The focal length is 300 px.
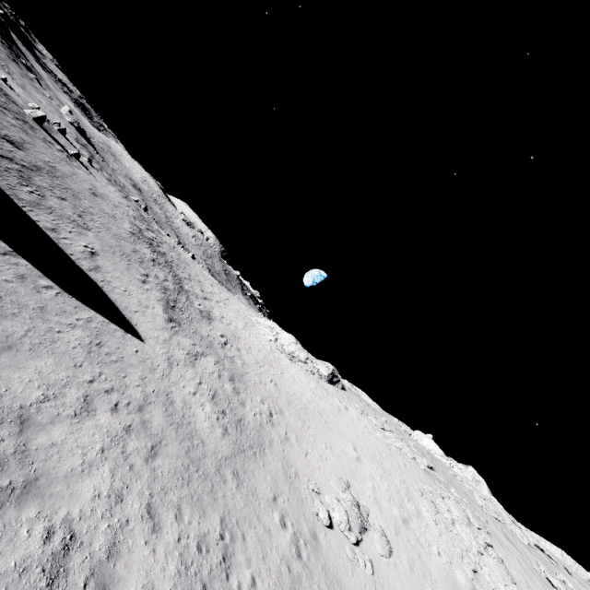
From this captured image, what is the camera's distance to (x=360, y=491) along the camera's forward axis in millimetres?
19234

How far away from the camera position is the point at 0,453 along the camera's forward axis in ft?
21.5

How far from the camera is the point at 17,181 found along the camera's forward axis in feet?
53.6

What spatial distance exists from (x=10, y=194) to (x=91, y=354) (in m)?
10.5

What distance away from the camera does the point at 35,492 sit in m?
6.47

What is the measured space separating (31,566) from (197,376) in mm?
11701

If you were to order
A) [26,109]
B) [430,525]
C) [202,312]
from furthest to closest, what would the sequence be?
[26,109] → [202,312] → [430,525]

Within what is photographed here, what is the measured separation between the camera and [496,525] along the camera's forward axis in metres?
27.2

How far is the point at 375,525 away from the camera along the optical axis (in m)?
17.0

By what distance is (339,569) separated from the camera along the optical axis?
497 inches

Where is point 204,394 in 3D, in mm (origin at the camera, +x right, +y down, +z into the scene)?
(-4983, 5438, 16188)

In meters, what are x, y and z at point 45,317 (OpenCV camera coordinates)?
(-9.27, 0.84, 10.96)

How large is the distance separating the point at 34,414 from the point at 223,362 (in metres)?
13.9

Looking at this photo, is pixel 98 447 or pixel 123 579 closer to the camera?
pixel 123 579

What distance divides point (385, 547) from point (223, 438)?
1071 centimetres

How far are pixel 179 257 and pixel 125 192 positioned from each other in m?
35.8

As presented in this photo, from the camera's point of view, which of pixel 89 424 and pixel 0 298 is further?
pixel 0 298

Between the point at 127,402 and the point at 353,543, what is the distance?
41.8 feet

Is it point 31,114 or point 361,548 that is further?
point 31,114

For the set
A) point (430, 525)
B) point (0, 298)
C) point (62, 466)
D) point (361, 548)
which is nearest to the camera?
point (62, 466)

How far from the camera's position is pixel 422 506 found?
72.4 feet

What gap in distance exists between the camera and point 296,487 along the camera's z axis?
15344 mm

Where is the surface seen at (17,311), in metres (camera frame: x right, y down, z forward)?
(-9.51, 0.55, 10.12)
